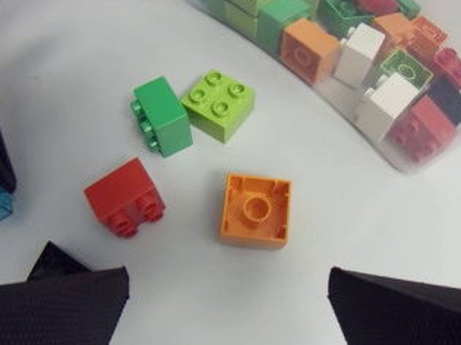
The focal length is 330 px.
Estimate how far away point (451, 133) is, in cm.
13.5
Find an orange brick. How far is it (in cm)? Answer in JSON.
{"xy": [253, 224], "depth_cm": 15.6}
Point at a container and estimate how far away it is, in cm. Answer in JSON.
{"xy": [423, 31], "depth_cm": 10.9}
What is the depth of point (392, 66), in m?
0.138
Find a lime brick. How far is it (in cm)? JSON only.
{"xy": [218, 103], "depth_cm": 17.8}
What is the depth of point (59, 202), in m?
0.179
